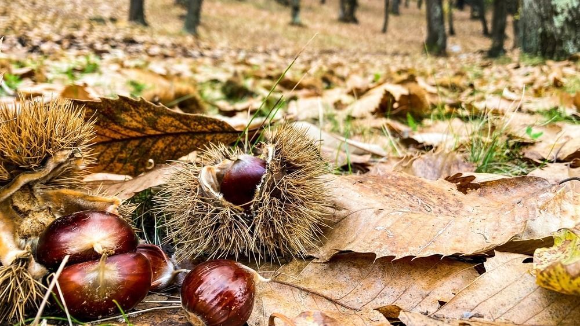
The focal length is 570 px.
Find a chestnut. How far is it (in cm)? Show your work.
Location: (84, 238)
Opposite edges: (37, 246), (132, 230)
Apparent size = √((132 - 37)² + (246 - 230)²) = 96 px
Real size ≈ 3.2 cm
Depth = focal length · real size / apparent size = 570 · 3.2 / 96 = 19.0 cm
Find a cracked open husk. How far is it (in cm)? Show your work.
Location: (268, 209)
Opposite edges: (166, 223), (325, 182)
Apparent size = √((325 - 166)² + (223 - 182)²) = 164 px
Real size ≈ 6.3 cm
Depth = focal length · real size / apparent size = 570 · 6.3 / 164 = 21.9 cm
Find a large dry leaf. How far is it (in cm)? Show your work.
Location: (373, 282)
Opposite edges: (256, 301), (477, 275)
Apparent size = √((477 - 256)² + (301 - 275)²) = 223 px
Real size ≈ 8.1 cm
Depth = focal length · real size / apparent size = 570 · 8.1 / 223 = 20.7 cm
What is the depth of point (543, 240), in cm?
19.6
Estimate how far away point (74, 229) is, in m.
0.19
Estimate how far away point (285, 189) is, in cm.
21.5
